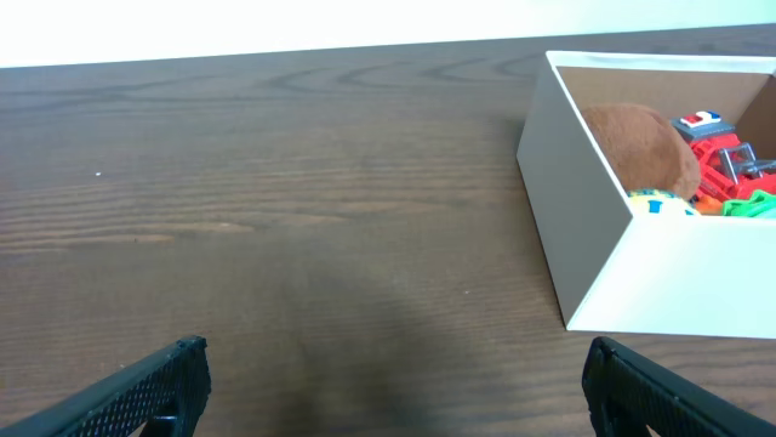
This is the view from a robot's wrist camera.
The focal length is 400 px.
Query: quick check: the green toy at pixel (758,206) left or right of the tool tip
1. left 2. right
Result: 2. right
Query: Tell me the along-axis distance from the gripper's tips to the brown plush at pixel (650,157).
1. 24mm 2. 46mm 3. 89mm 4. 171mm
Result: 4. 171mm
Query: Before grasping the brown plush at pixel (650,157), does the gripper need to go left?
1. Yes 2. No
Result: 2. No
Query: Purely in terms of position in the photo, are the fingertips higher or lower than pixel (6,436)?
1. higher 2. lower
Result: 1. higher
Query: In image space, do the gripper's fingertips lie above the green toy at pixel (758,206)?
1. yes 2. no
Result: 2. no
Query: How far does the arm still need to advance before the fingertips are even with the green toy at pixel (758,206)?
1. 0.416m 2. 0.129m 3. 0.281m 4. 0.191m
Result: 2. 0.129m
